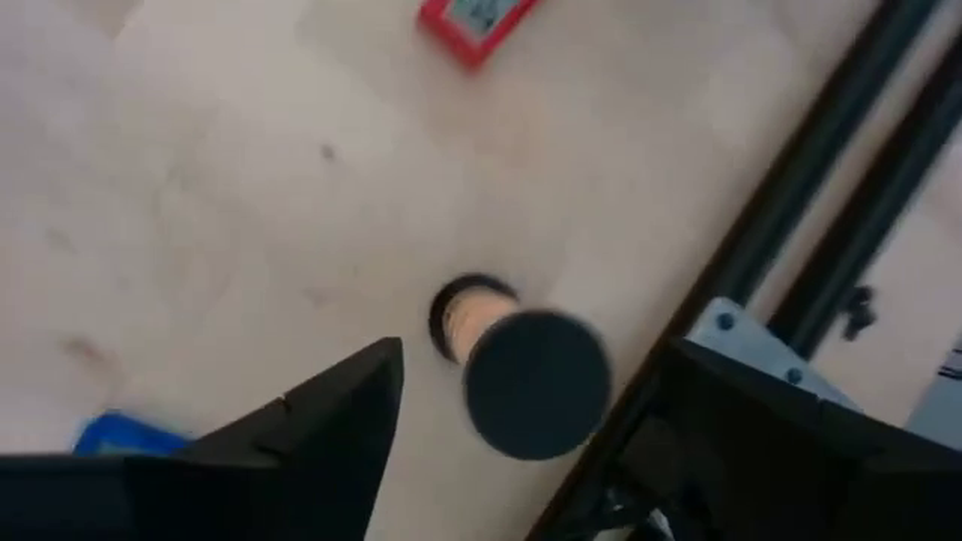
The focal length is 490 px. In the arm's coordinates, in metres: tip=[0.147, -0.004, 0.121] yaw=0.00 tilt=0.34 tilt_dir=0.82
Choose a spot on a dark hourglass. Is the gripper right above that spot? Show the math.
Dark hourglass: at (517, 368)
Going straight down, the gripper lands at: (497, 328)
Gap right in the image ≈ 0.006 m
Gap up in the image ≈ -0.012 m
Image right, in the arm's axes = (cos(yaw), sin(yaw)) = (cos(0.00), sin(0.00)) = (1.000, 0.000)
Image up, in the arm's axes = (-sin(yaw), cos(yaw)) = (0.000, 1.000)
Move = gap right · image right + gap up · image up = 0.006 · (1.000, 0.000) + (-0.012) · (0.000, 1.000) = (0.006, -0.012) m
Goal = tip + move = (0.147, -0.004) + (0.006, -0.012) = (0.153, -0.016) m
Length of the move = √(0.006² + (-0.012)²) = 0.013 m
Lined up (within 0.02 m)? 0.013 < 0.02, so yes
